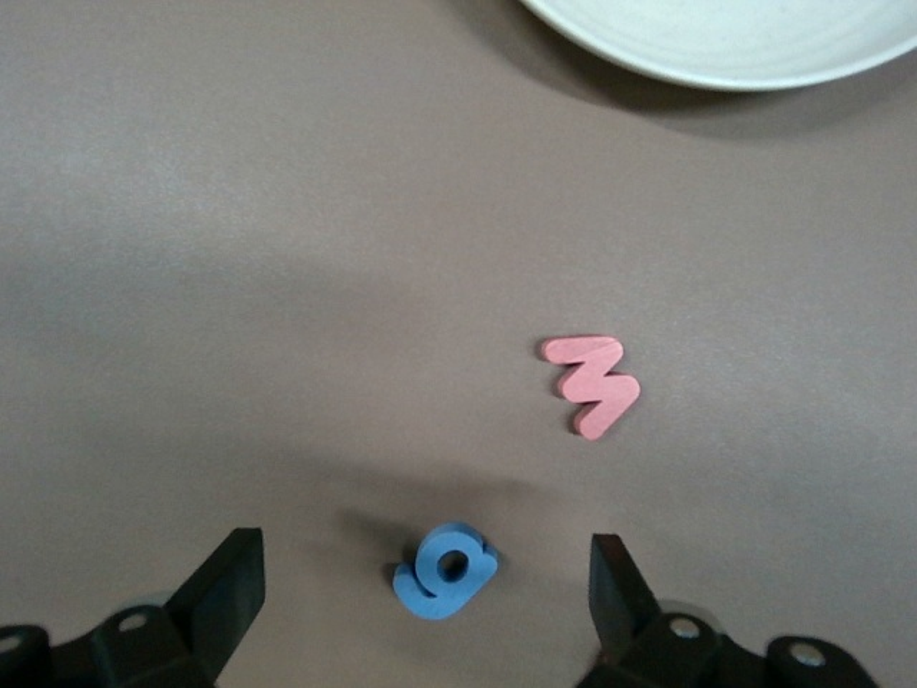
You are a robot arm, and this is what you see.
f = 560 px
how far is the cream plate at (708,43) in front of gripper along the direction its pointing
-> 2.7cm
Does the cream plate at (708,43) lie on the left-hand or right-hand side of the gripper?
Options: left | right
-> right
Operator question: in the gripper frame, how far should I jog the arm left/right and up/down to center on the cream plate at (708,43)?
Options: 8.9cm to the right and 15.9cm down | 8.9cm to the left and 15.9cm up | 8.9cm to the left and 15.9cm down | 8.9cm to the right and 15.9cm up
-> 8.9cm to the right and 15.9cm up
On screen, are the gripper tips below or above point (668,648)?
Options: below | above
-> above
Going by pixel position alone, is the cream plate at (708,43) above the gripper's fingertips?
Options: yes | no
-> yes
